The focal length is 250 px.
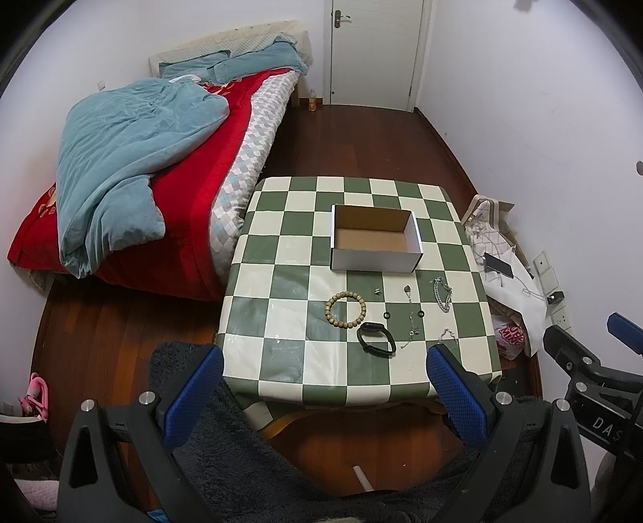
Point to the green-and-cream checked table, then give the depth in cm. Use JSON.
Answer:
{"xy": [281, 282], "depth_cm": 50.0}

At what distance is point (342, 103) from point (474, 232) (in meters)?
2.003

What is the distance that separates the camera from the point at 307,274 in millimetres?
510

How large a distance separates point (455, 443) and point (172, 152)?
1.397 metres

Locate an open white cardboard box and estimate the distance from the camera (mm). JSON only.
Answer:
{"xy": [376, 237], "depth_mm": 565}

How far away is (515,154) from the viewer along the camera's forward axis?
84.9 centimetres

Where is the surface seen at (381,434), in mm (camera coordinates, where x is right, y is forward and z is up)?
(193, 685, -545)

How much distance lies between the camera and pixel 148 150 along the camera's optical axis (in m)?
0.551

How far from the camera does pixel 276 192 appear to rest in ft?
2.124

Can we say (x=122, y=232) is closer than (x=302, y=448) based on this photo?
Yes

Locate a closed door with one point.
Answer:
[373,47]

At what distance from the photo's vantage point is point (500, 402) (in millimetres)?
60

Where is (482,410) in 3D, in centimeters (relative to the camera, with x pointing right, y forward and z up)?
(5.2, 6.0, -4.6)

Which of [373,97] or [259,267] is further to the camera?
[373,97]

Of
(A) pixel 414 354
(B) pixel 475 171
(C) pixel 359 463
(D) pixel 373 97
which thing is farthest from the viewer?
(D) pixel 373 97

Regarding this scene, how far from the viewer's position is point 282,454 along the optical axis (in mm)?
642

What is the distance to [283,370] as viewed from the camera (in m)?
0.404

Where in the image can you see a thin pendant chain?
(410, 309)

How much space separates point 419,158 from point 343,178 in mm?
1229

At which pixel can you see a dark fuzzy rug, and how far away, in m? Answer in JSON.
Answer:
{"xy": [225, 450], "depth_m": 0.281}

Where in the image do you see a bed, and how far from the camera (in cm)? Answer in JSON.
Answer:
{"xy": [160, 169], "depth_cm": 60.2}

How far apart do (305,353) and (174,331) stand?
0.742m

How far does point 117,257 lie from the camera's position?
59.4 cm
